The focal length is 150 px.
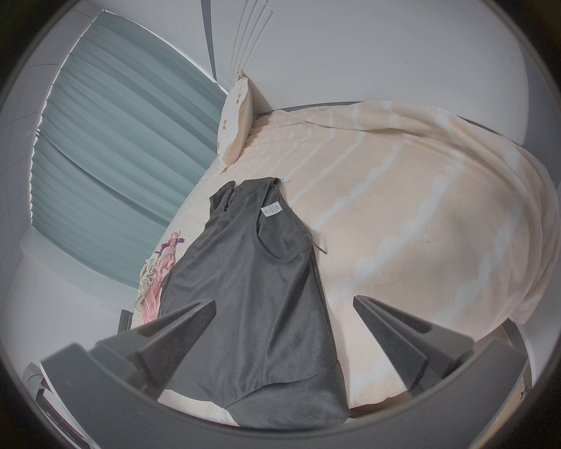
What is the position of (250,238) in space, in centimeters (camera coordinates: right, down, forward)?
(-4.9, 2.4, 25.3)

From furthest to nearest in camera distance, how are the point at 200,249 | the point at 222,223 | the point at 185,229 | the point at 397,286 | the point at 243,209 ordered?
1. the point at 185,229
2. the point at 200,249
3. the point at 222,223
4. the point at 243,209
5. the point at 397,286

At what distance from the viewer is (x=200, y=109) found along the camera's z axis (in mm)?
1145

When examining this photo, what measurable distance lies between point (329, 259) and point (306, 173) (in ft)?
0.558

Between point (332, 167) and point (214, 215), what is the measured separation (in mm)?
323

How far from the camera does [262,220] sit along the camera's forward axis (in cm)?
25.3

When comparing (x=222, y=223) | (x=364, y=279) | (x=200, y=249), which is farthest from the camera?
(x=200, y=249)

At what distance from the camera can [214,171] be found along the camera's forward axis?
843 millimetres

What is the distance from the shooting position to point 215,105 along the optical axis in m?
1.176

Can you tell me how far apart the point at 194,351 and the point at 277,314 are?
238 mm

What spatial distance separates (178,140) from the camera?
1220 millimetres

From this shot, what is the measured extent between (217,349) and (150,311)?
57.3cm

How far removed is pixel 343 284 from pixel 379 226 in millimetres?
67

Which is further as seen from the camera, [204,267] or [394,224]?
[204,267]

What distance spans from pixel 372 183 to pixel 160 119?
5.896ft

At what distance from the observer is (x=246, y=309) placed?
0.182m

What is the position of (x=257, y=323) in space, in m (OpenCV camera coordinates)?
(-0.027, 0.118, 0.161)

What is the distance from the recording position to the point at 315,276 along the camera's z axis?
146 mm

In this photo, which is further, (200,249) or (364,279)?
(200,249)

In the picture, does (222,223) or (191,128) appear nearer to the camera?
(222,223)

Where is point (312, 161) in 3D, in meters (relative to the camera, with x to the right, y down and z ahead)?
(0.061, -0.120, 0.271)

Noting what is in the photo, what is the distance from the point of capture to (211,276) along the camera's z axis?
11.50 inches

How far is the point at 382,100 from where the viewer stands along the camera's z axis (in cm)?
15.9
